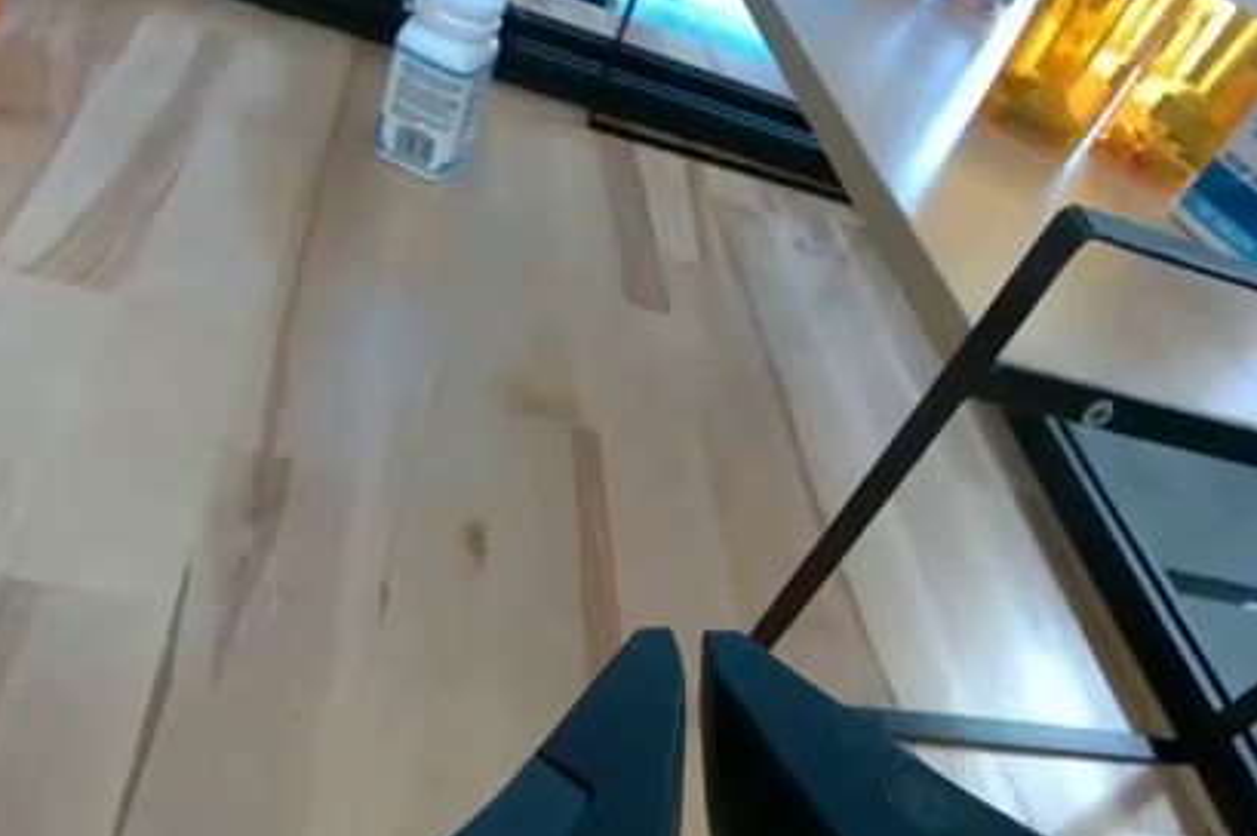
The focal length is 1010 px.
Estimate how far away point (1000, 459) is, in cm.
48.0
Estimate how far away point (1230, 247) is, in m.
0.33
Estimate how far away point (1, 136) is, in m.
0.39
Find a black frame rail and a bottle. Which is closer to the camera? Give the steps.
Black frame rail: pixel (1218, 717), depth ≈ 36.5 cm
Bottle: pixel (447, 44), depth ≈ 43.5 cm
Depths: 36.5 < 43.5
Closer to the camera: black frame rail
